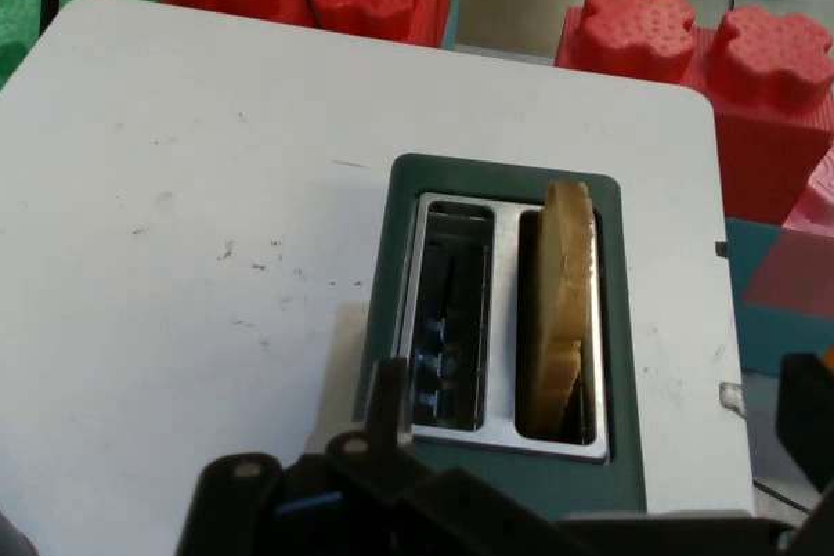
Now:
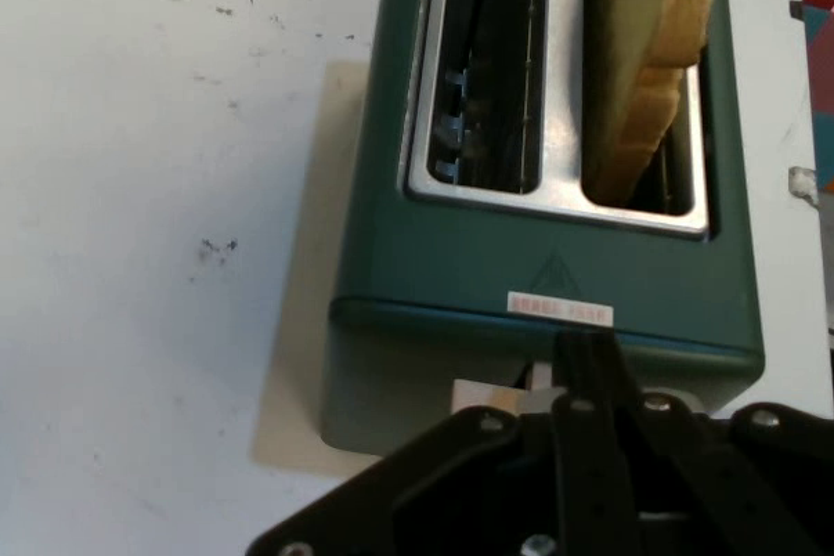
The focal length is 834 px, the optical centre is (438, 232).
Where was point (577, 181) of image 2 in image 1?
[512, 420]
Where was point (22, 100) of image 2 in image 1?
[98, 345]
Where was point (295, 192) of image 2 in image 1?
[311, 415]
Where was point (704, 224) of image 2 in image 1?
[605, 451]
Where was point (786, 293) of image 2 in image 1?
[720, 494]
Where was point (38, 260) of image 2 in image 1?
[104, 479]
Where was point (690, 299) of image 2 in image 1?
[593, 510]
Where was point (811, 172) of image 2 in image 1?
[737, 386]
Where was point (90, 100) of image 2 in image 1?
[151, 343]
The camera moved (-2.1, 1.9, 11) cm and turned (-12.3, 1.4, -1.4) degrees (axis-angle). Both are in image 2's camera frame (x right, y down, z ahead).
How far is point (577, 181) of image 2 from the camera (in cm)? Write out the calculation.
Match in image 1: (512, 420)
Lens distortion: small
Without the rotation = (512, 420) rotated by (12.3, -1.4, 1.4) degrees = (488, 239)
Parallax in x = 488 − 577 = -89 px
Pixels from centre = 488 − 438 = 50 px
Depth = (focal length × move right − pixels from centre × move ahead) ÷ parallax = (834 × (-2.1) − 50 × 11) ÷ (-89) = (-1751.4 − 550) ÷ (-89) = -2301.4 ÷ (-89) = 25.9 cm
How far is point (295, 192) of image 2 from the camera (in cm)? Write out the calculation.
Match in image 1: (311, 415)
Lens distortion: small
Without the rotation = (311, 415) rotated by (12.3, -1.4, 1.4) degrees = (291, 230)
Parallax in y = 230 − 192 = 38 px
Pixels from centre = 230 − 232 = -2 px
Depth = (focal length × move down − pixels from centre × move ahead) ÷ parallax = (834 × 1.9 − (-2) × 11) ÷ 38 = (1584.6 − (-22)) ÷ 38 = 1606.6 ÷ 38 = 42.3 cm
